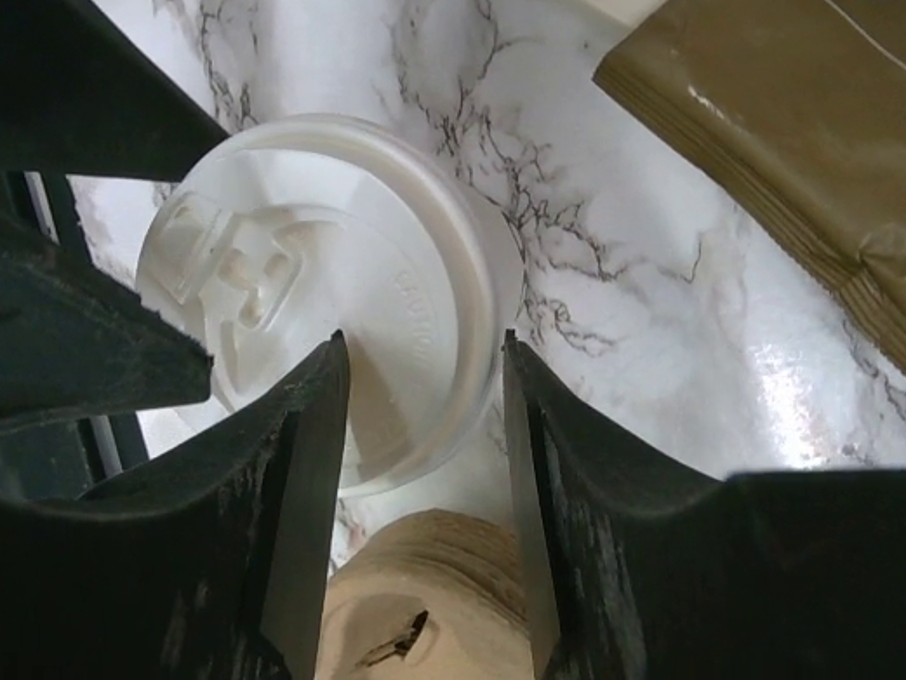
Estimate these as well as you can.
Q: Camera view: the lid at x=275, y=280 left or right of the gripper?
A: Left
